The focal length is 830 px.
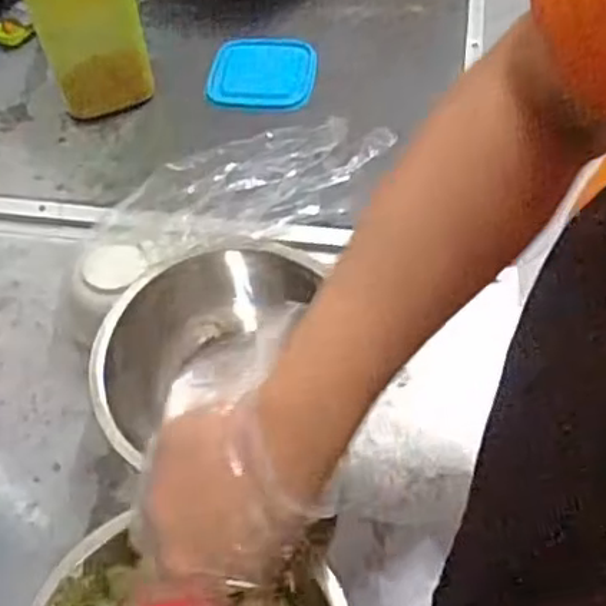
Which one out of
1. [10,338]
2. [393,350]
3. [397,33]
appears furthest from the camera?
[397,33]

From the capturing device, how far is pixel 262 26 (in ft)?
2.651

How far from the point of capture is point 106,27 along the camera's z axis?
74.7 centimetres

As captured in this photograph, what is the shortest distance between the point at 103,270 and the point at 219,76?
26.5 cm

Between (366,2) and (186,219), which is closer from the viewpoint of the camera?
(186,219)

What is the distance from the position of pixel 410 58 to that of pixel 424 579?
498 mm

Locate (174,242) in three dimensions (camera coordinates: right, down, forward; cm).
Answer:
(-8.8, -4.2, 56.4)

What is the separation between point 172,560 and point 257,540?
0.132 ft

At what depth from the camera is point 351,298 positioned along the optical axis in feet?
1.247

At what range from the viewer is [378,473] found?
55.5 centimetres

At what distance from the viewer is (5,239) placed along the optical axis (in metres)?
0.672

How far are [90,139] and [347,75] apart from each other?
0.251 meters

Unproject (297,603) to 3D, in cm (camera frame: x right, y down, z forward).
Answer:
(-0.3, 16.7, 47.8)

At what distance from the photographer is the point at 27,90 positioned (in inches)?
30.53

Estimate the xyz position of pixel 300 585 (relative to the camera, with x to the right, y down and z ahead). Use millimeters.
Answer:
(-2, 158, 481)

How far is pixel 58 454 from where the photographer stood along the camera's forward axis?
0.573 metres

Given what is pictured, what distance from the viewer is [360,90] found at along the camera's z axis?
2.609 feet

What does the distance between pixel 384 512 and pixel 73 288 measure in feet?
0.858

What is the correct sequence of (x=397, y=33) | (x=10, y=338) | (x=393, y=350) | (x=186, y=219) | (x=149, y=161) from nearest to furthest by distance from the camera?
(x=393, y=350) < (x=186, y=219) < (x=10, y=338) < (x=149, y=161) < (x=397, y=33)

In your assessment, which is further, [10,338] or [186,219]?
[10,338]

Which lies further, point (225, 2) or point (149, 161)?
point (225, 2)

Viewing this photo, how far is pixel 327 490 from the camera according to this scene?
15.80 inches

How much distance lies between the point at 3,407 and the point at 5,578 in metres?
0.123
